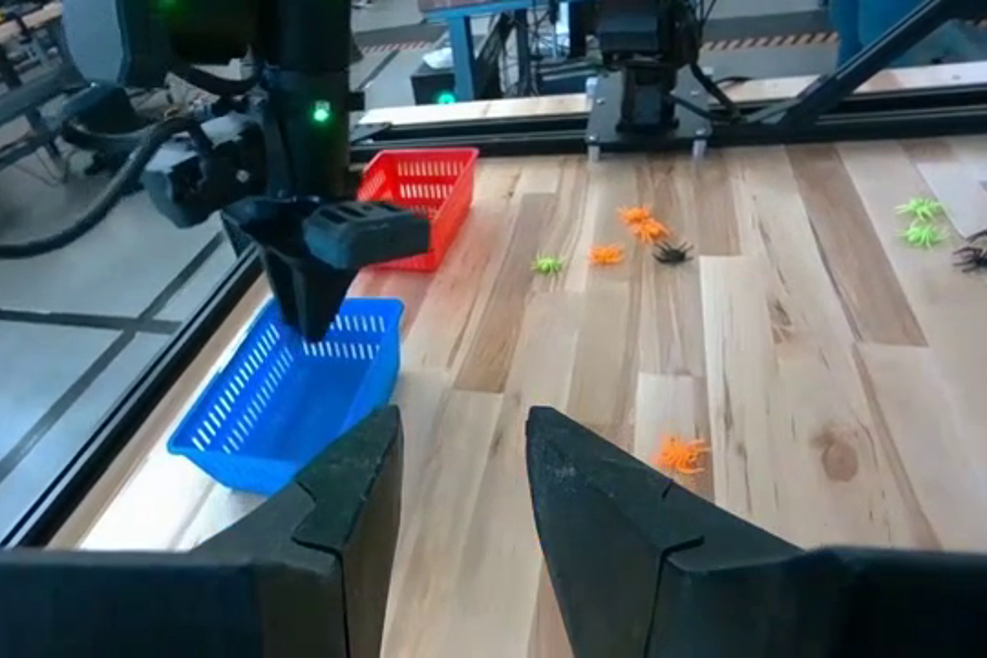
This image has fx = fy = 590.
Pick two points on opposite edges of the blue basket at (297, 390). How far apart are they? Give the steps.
Real span: about 15.9 cm
Edges: (231, 484), (366, 298)
Span in the image = sqrt((366 - 231)^2 + (484 - 298)^2) = 230 px
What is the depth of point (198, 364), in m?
0.512
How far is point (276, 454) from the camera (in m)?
0.413
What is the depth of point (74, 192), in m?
3.350
